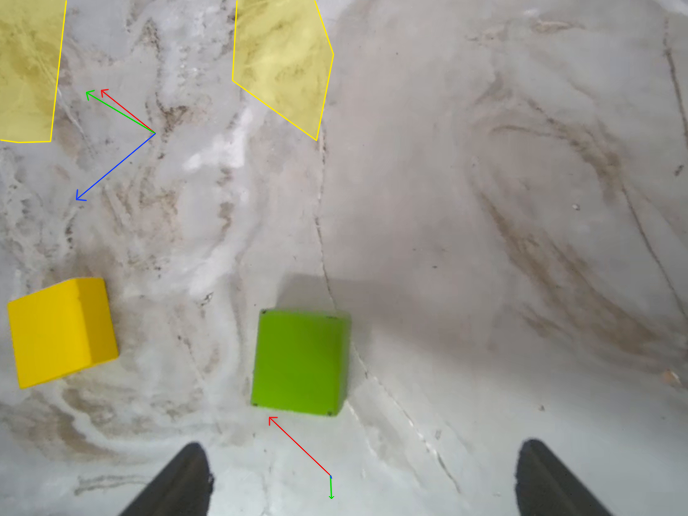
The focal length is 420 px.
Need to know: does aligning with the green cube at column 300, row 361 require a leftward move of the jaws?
yes
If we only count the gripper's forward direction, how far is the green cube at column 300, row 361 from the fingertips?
Roughly 4.1 cm.
